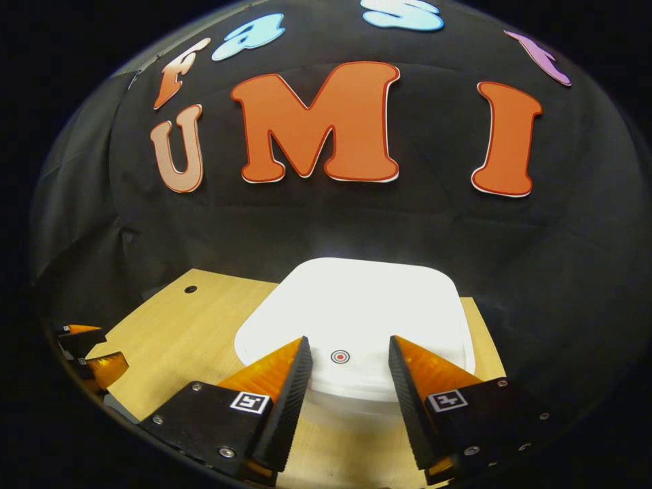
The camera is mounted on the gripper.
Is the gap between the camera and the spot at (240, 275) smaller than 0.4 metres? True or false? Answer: False
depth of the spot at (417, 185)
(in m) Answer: From where the picture was taken, the spot at (417, 185) is about 0.385 metres away.
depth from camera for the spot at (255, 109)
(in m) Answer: The range from the camera to the spot at (255, 109) is 0.354 metres.
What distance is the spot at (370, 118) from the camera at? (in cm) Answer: The camera is separated from the spot at (370, 118) by 32.6 centimetres.
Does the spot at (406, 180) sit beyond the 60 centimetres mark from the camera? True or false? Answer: False
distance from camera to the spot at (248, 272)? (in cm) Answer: The range from the camera to the spot at (248, 272) is 70.8 centimetres.
